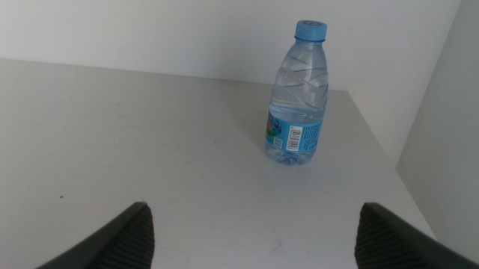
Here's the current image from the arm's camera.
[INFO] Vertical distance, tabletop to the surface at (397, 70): 0.051 m
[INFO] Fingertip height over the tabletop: 0.159 m
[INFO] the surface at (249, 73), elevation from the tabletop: 0.016 m
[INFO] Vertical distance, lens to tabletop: 0.247 m
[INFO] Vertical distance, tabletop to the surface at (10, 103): 0.000 m
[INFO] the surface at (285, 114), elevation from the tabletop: 0.069 m
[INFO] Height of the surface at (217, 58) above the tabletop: 0.038 m
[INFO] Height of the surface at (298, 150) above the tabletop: 0.028 m
